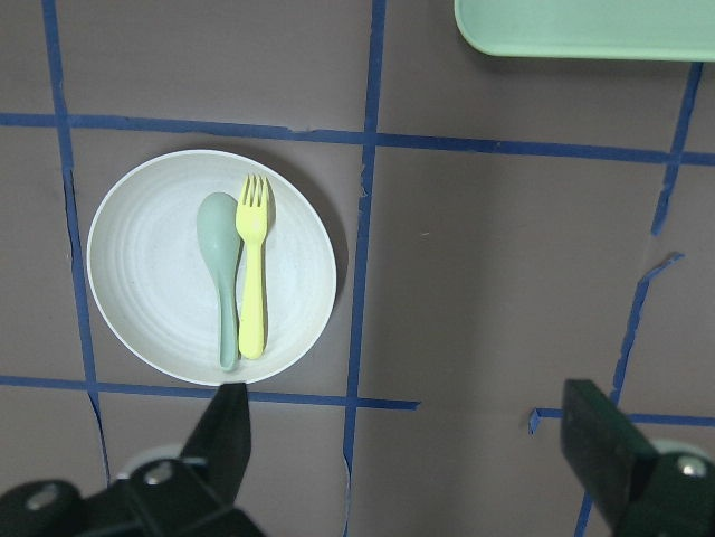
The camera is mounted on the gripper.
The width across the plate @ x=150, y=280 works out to 19.4 cm.
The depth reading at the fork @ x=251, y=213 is 40.4 cm.
